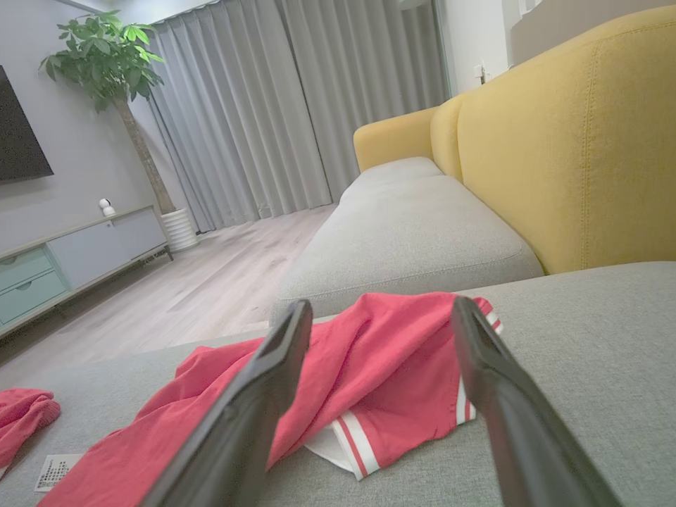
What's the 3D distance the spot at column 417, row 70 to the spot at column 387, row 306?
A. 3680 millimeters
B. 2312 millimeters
A. 3680 millimeters
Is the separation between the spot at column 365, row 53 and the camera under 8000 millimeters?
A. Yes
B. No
A. Yes
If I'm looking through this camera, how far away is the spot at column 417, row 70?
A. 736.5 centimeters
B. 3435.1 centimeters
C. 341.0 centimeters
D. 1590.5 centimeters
C. 341.0 centimeters
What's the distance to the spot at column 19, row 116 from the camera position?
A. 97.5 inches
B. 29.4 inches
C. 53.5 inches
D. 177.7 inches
A. 97.5 inches
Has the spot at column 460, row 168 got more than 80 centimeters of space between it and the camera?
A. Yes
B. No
A. Yes
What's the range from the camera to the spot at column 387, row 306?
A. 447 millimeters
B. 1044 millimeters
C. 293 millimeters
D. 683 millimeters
C. 293 millimeters
